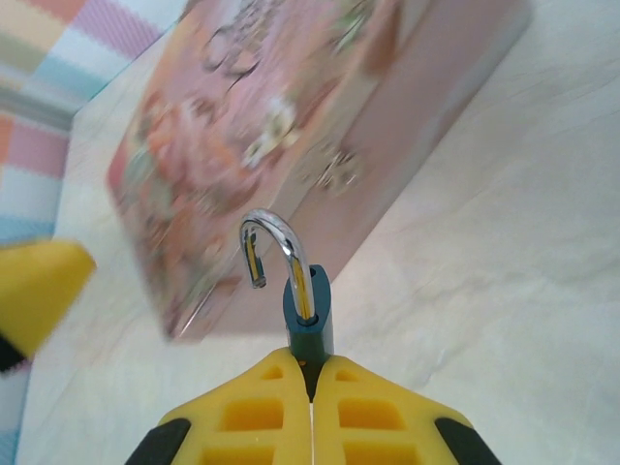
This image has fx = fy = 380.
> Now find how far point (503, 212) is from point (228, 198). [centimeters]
Around 13.4 centimeters.
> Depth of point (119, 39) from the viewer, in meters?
Around 0.518 meters.
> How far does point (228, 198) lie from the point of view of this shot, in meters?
Around 0.186 meters.
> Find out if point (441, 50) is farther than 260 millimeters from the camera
No.
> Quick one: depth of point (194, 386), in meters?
Around 0.315 meters.
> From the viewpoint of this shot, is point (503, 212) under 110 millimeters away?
No.
